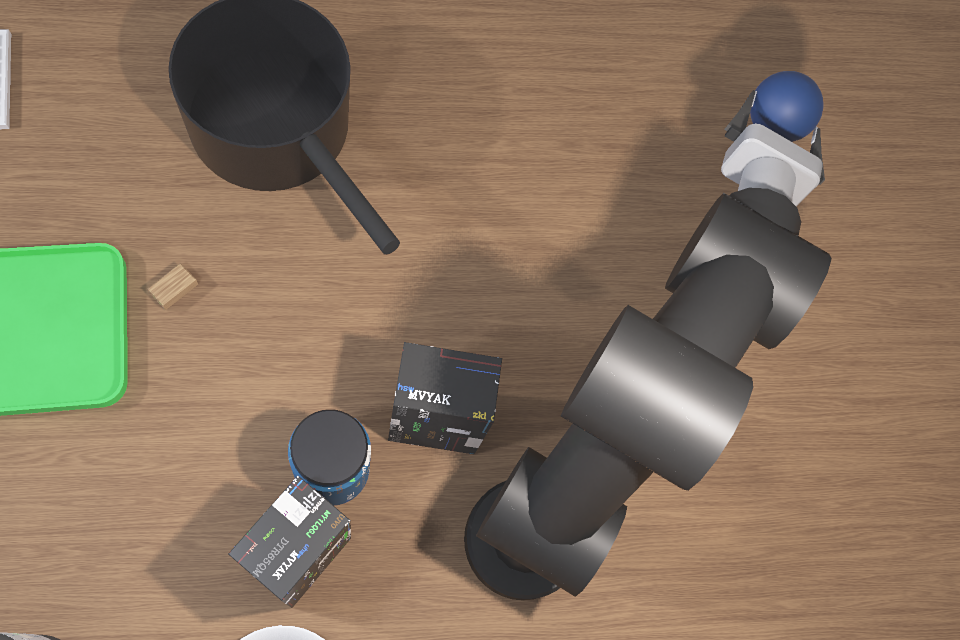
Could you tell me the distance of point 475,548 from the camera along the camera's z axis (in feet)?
3.486

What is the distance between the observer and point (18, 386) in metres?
1.090

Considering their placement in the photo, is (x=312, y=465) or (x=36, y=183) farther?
(x=36, y=183)

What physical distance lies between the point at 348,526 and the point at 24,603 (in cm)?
36.0

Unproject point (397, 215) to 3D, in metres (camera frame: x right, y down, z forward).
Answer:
(-0.100, -0.126, 1.210)

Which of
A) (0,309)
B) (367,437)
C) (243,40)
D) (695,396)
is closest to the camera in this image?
(695,396)

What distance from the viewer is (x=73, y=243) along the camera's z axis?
1.151 metres

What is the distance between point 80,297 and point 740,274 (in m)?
0.733

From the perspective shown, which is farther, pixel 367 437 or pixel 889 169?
pixel 889 169

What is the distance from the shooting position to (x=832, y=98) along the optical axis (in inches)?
52.66

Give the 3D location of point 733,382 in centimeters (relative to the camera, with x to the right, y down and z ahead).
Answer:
(18.1, 4.5, 71.3)

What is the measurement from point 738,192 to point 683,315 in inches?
7.72

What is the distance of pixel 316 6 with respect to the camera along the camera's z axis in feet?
4.224

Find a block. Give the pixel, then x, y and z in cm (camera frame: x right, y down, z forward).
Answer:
(173,286), at (-34.6, -3.8, 113.0)

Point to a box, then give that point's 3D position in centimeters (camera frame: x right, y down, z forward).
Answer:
[444, 398], at (-3.4, 7.6, 97.0)

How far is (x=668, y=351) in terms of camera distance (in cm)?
71.2

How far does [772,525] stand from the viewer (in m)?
1.145

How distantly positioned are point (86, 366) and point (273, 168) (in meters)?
0.302

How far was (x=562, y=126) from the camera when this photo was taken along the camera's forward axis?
50.21 inches
